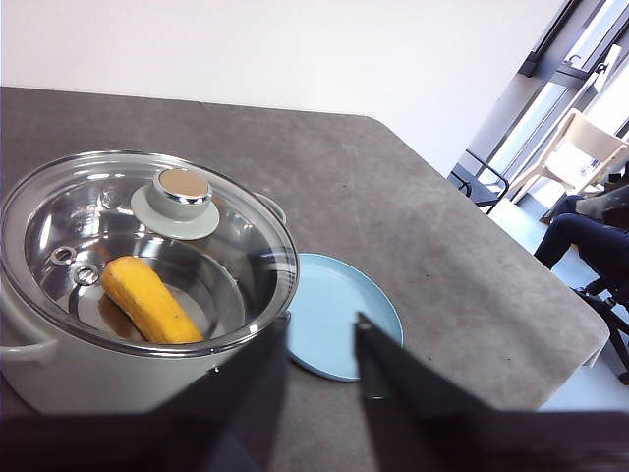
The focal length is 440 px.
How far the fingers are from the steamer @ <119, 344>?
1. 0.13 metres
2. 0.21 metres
2
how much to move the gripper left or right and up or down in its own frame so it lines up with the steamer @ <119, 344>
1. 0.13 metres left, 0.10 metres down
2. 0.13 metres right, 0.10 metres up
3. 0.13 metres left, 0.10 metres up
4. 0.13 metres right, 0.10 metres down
1
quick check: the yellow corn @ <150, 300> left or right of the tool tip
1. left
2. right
1
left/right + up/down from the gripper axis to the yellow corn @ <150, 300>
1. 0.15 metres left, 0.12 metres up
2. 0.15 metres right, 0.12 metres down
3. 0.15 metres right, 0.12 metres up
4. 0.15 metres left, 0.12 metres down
4
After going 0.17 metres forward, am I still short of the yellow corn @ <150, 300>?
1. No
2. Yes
2
